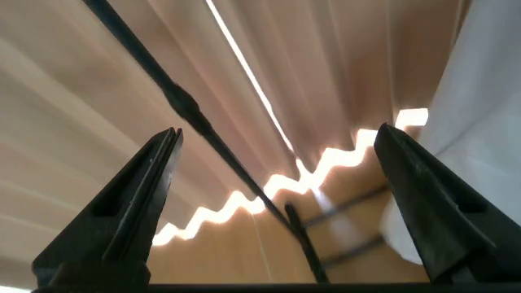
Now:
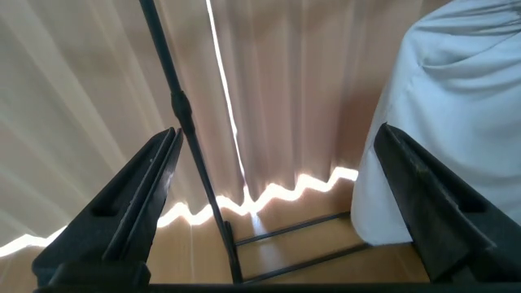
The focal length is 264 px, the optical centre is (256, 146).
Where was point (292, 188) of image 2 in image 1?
[352, 149]
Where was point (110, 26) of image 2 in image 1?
[86, 28]
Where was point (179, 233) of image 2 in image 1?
[243, 224]
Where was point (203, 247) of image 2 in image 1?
[269, 235]
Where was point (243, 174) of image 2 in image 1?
[291, 147]
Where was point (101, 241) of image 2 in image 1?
on the gripper
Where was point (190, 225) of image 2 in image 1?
[252, 214]
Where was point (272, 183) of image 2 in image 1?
[327, 148]
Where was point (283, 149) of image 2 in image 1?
[331, 109]
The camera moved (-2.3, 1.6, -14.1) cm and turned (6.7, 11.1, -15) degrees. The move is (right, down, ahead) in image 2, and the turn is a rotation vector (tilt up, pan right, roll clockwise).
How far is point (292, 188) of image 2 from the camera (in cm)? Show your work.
Same point in image 1: (352, 149)
Lens distortion: small
Without the rotation = (352, 149) rotated by (-6.7, -11.1, 15) degrees = (291, 196)
Parallax in y = 196 − 188 = 8 px, too small to triangulate
Estimated depth ≈ 124.3 cm
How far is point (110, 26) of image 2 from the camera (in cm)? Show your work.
Same point in image 1: (86, 28)
Lens distortion: small
Without the rotation = (86, 28) rotated by (-6.7, -11.1, 15) degrees = (55, 0)
Parallax in x = 55 − 110 = -55 px
Pixels from centre = 55 − 256 = -201 px
Depth = (focal length × move right − pixels from centre × move ahead) ÷ parallax = (264 × (-2.3) − (-201) × (-14.1)) ÷ (-55) = (-607.2 − 2834.1) ÷ (-55) = -3441.3 ÷ (-55) = 62.6 cm
